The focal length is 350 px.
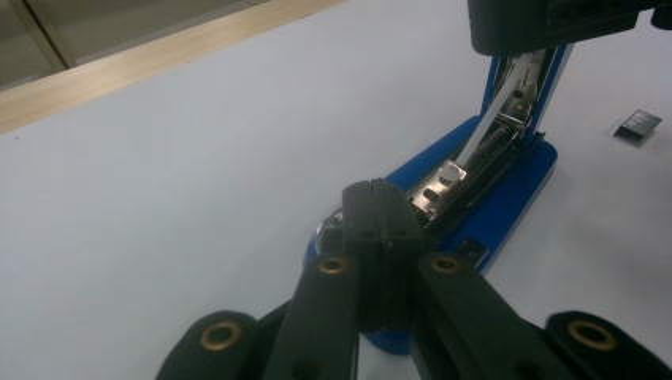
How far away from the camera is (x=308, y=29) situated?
0.284 meters

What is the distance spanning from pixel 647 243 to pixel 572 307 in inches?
2.11

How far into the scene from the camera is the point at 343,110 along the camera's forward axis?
0.209 m

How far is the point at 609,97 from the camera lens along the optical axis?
0.722 feet

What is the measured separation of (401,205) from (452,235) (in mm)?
37

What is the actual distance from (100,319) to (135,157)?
88 mm

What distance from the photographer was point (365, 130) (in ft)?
0.644

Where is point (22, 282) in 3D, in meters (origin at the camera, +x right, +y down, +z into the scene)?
(-0.122, 0.036, 0.133)

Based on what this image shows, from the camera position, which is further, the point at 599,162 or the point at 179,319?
the point at 599,162

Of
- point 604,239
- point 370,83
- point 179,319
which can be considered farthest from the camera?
point 370,83

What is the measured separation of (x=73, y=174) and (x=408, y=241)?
0.576ft

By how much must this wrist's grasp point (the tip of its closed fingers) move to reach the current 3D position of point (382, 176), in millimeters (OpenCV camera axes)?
(14, -14, 59)

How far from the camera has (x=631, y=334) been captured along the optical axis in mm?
121

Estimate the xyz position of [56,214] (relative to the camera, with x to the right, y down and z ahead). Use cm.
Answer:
(-12.7, 1.1, 15.5)

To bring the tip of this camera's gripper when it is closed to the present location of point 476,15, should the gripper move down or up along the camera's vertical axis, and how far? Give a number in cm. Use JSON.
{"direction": "up", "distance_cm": 5.7}

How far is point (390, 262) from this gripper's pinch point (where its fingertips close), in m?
0.036

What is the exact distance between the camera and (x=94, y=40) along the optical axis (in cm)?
111.6

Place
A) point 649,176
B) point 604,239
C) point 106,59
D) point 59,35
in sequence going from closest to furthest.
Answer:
point 604,239 < point 649,176 < point 106,59 < point 59,35

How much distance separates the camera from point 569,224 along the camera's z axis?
0.153 m

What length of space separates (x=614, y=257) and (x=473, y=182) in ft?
0.233

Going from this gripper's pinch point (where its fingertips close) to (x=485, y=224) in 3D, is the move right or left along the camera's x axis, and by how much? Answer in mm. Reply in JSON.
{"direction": "right", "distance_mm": 51}

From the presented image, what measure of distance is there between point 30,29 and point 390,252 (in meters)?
1.357

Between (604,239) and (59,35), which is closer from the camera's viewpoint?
(604,239)

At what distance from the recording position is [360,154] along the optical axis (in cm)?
18.3

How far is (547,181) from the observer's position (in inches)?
6.71

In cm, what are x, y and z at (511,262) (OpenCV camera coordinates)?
(7.1, 2.9, 14.0)

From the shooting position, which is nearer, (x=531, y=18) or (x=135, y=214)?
(x=531, y=18)
